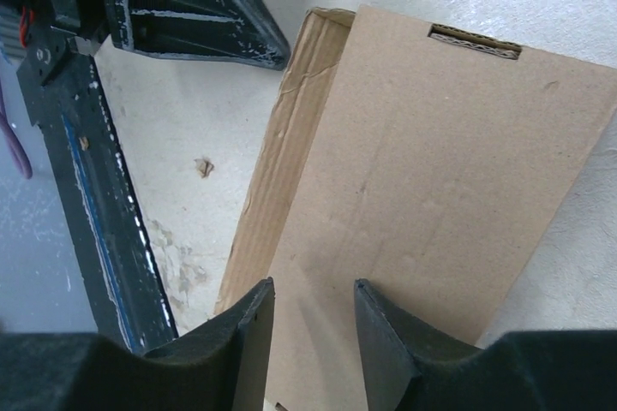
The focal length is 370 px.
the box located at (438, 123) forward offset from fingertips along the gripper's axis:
0.025m.
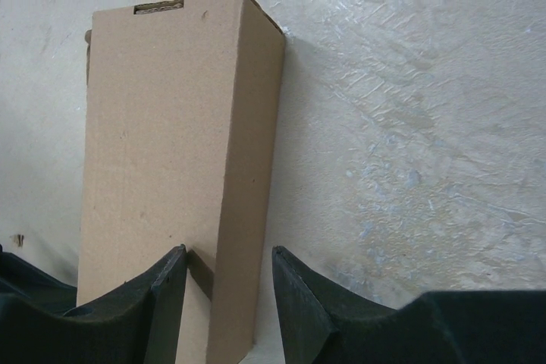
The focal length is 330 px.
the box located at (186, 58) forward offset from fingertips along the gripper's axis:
0.060m.
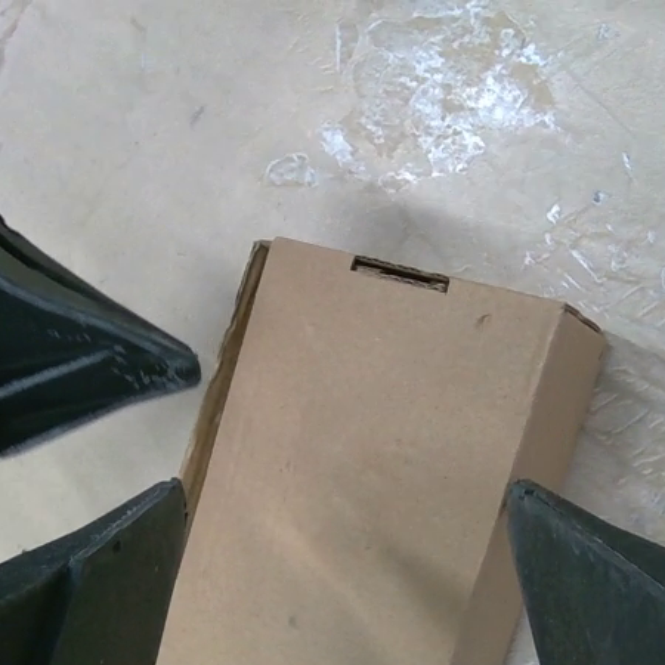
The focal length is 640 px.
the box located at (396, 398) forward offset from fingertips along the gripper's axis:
0.027m.
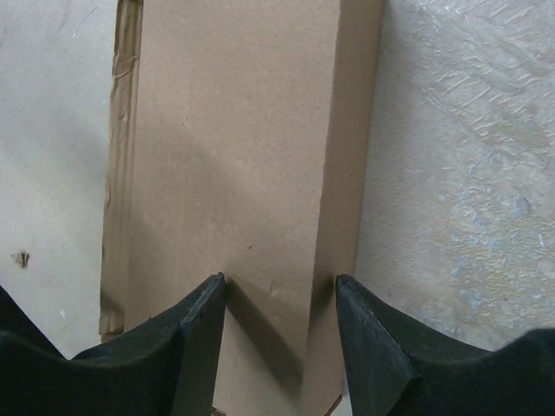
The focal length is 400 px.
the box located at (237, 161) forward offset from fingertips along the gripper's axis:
0.028m.
